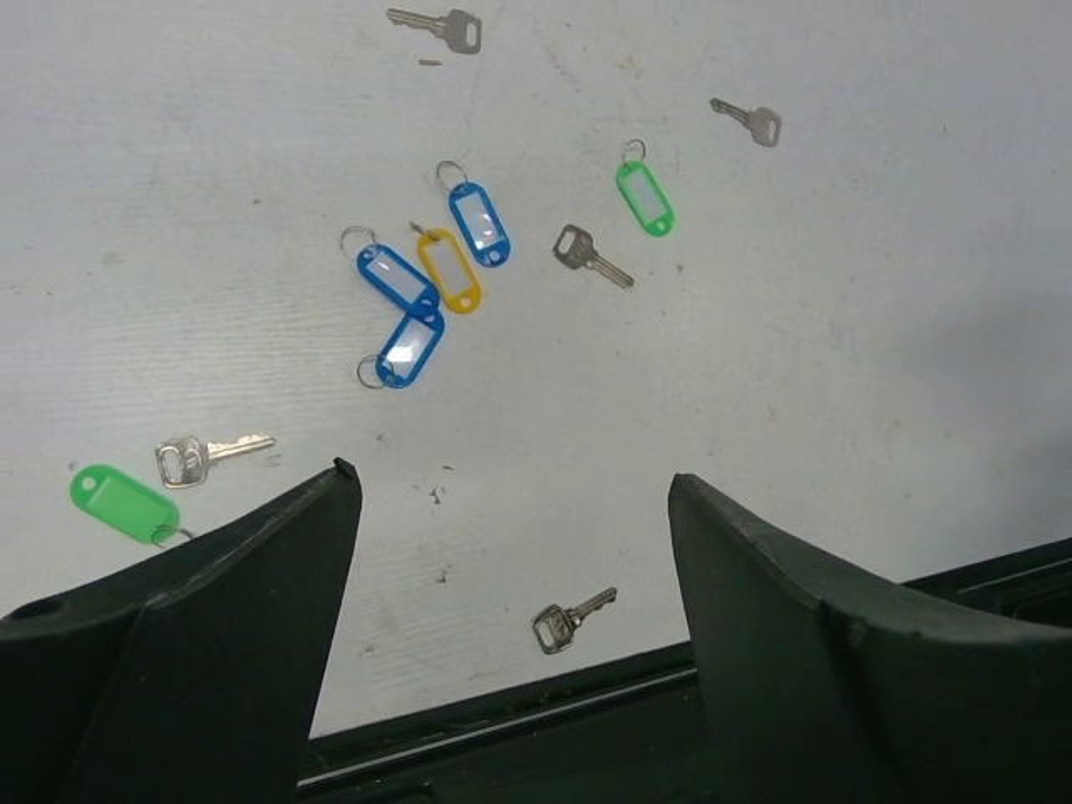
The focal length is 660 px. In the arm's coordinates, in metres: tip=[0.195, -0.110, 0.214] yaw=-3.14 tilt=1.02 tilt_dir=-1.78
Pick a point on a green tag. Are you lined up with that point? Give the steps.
Green tag: at (109, 494)
Where the gripper would land if lowered straight down: (399, 479)
Error right in the image: about -0.133 m
Error up in the image: about -0.009 m
Image right, in the arm's axes = (cos(yaw), sin(yaw)) = (cos(-3.14), sin(-3.14)) = (-1.000, -0.002)
Image up, in the arm's axes = (-sin(yaw), cos(yaw)) = (0.002, -1.000)
Move = error right * image right + error up * image up = -0.133 * (-1.000, -0.002) + (-0.009) * (0.002, -1.000) = (0.133, 0.009) m
New position = tip + move = (0.195, -0.110) + (0.133, 0.009) = (0.328, -0.101) m
Distance to move = sqrt(0.133^2 + 0.009^2) = 0.133 m
Lined up (within 0.02 m)? 0.133 >= 0.02, so no
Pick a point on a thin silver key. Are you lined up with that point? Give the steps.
Thin silver key: at (764, 121)
Where the gripper would land if lowered straight down: (399, 479)
Error right in the image: about 0.226 m
Error up in the image: about 0.237 m
Image right, in the arm's axes = (cos(yaw), sin(yaw)) = (cos(-3.14), sin(-3.14)) = (-1.000, -0.002)
Image up, in the arm's axes = (-sin(yaw), cos(yaw)) = (0.002, -1.000)
Move = error right * image right + error up * image up = 0.226 * (-1.000, -0.002) + 0.237 * (0.002, -1.000) = (-0.226, -0.237) m
New position = tip + move = (0.195, -0.110) + (-0.226, -0.237) = (-0.031, -0.347) m
Distance to move = sqrt((-0.226)^2 + (-0.237)^2) = 0.327 m
Lined up (within 0.02 m)? 0.327 >= 0.02, so no
